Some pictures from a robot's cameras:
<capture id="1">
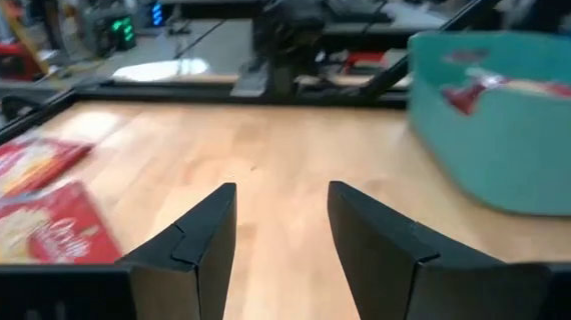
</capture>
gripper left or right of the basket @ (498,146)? left
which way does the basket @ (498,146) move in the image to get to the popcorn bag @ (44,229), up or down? down
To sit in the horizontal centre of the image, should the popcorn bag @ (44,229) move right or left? right
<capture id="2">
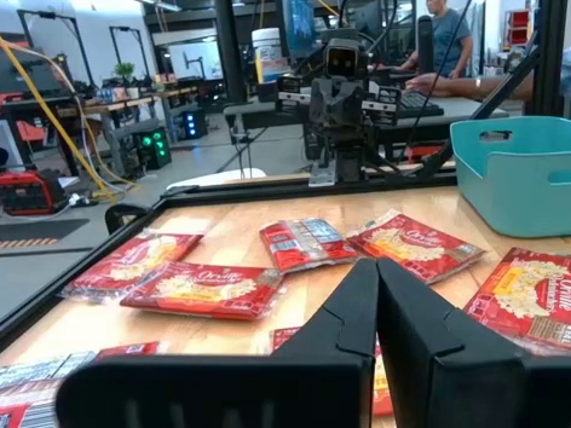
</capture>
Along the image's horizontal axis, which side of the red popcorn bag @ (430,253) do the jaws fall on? left
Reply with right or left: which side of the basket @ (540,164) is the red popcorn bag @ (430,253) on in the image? left
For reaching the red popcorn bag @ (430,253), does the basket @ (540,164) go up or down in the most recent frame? down
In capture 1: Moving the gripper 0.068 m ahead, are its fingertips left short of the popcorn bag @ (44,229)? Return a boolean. true
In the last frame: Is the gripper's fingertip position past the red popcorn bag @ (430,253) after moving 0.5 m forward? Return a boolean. true
